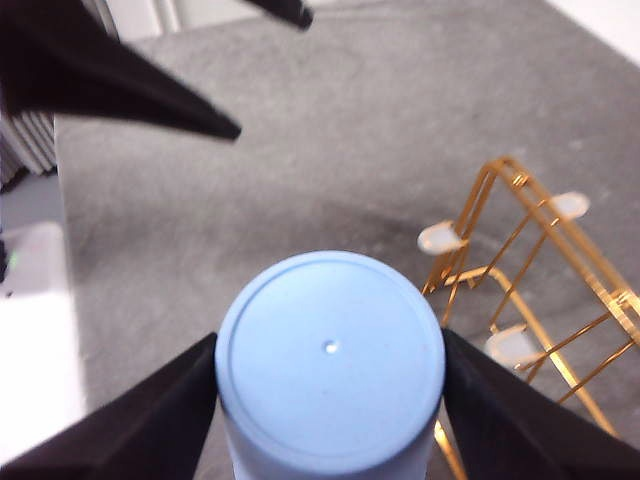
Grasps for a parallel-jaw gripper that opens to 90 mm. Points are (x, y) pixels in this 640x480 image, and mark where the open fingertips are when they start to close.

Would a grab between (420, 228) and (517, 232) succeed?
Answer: No

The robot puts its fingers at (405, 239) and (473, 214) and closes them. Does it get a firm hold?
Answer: No

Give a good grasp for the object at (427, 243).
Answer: [[416, 240], [452, 287]]

